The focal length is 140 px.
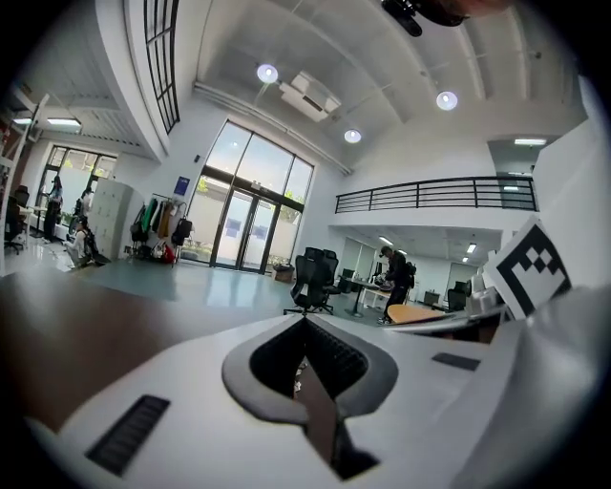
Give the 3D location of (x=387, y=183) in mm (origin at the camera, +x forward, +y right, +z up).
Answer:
(3983, 2646, 1889)

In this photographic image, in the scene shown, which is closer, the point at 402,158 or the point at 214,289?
the point at 214,289

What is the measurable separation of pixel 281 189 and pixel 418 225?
4248 mm

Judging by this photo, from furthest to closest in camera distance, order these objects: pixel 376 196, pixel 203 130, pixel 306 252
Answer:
pixel 376 196, pixel 203 130, pixel 306 252

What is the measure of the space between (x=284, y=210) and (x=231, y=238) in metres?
1.945

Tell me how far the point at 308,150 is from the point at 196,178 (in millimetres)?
3841

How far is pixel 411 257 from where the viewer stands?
602.6cm

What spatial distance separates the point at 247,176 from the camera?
3.991 m

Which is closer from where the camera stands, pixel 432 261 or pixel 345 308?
pixel 345 308

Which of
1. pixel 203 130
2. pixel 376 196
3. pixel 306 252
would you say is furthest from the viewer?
pixel 376 196

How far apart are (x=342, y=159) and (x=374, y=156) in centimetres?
137.7

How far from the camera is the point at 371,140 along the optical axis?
181.29 inches

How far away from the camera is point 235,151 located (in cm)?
365.3

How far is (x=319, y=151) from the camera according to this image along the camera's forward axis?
4.590 meters

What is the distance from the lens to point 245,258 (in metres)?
4.258

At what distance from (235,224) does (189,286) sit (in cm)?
228.6

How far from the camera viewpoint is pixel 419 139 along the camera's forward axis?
3.127 m

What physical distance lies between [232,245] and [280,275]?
1.709 m

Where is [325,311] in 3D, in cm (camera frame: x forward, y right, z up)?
(267.9, 42.9, -136.2)

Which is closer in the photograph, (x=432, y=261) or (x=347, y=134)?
(x=347, y=134)

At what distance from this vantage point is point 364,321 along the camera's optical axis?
2.569 metres

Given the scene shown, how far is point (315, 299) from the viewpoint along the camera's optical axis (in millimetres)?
1967

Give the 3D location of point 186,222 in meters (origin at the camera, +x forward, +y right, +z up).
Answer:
(2.722, -2.652, 0.487)
